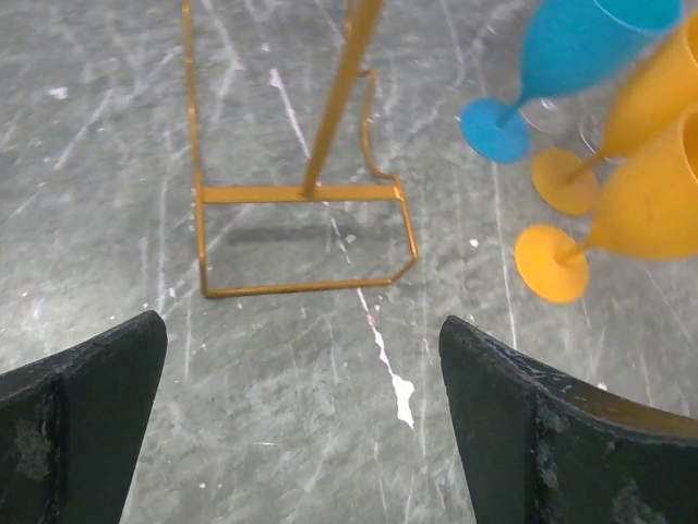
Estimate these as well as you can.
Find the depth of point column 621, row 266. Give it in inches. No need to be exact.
Approximately 18 in.
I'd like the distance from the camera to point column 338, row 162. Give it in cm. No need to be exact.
Somewhere near 40 cm.
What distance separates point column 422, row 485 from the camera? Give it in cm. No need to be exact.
It's about 33 cm away.
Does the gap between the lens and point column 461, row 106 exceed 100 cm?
no
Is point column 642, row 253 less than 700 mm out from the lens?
yes
